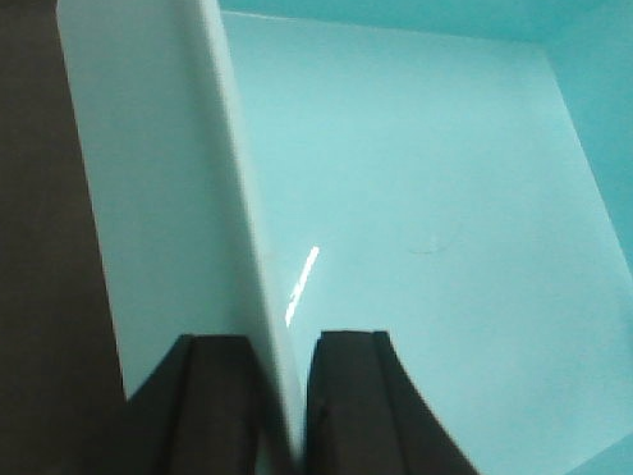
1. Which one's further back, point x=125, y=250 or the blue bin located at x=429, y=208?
Probably the blue bin located at x=429, y=208.
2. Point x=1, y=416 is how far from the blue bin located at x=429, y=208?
34.2cm or so.
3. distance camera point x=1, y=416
Estimated at 43.7cm.
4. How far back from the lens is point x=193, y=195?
It's roughly 12.3cm from the lens.
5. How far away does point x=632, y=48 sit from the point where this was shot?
Somewhere near 32.3cm.
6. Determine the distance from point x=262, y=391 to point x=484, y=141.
Just about 23.2cm.
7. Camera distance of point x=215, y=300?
Around 11.9cm.
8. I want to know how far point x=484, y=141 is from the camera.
I'd estimate 30.3cm.
